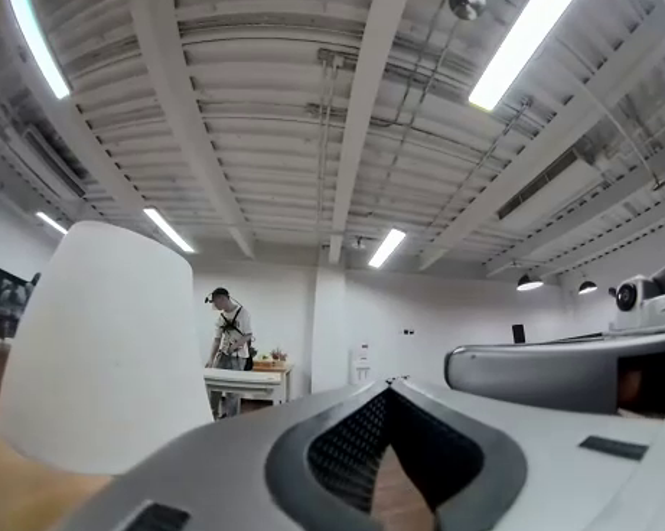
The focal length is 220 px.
[request] Is the distance from the camera to the spot at pixel column 338, row 153 smaller than the distance from the camera to the spot at pixel column 465, row 88?
[reply] no
[request] Is the distance from the camera to the spot at pixel column 349, row 185 smaller than the distance from the camera to the spot at pixel column 432, row 204?
[reply] yes
[request] Is the distance from the camera to the spot at pixel column 351, row 355 smaller than the distance from the camera to the spot at pixel column 535, row 218?
[reply] no
[request] Depth estimate for the spot at pixel column 307, row 220, please. (in m) Reply in plain English.
[reply] The depth is 3.44 m.
